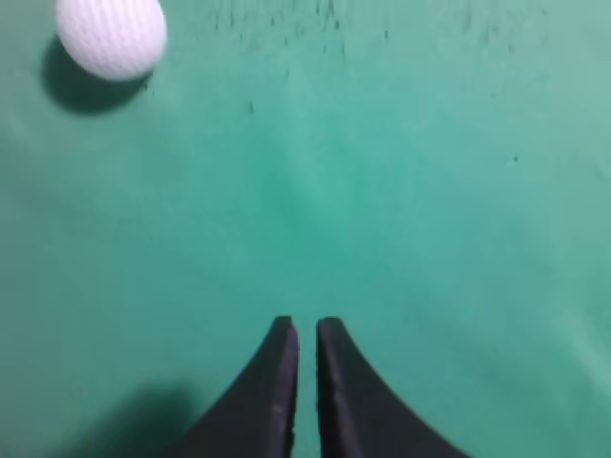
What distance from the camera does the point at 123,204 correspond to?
0.212 metres

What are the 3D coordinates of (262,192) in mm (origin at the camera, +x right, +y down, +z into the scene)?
(-21, -9, 212)

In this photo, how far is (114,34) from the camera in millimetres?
170

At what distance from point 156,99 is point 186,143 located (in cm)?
2.3

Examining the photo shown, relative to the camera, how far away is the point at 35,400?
217 mm

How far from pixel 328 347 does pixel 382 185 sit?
125 millimetres

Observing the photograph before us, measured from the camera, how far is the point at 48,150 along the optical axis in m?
0.209

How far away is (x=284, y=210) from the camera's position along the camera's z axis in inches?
8.38

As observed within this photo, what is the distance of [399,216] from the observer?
8.40 inches

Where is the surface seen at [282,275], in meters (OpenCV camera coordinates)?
(-0.012, 0.029, 0.215)

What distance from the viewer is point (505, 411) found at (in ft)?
0.725

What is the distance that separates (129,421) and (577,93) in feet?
0.825

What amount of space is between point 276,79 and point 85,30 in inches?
3.02

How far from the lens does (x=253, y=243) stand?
0.702 feet

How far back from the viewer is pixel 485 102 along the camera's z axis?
0.687 feet

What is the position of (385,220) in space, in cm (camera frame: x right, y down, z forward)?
(3.5, 0.4, 21.4)

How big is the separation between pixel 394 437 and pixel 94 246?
182 mm

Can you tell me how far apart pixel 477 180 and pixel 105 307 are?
0.179m
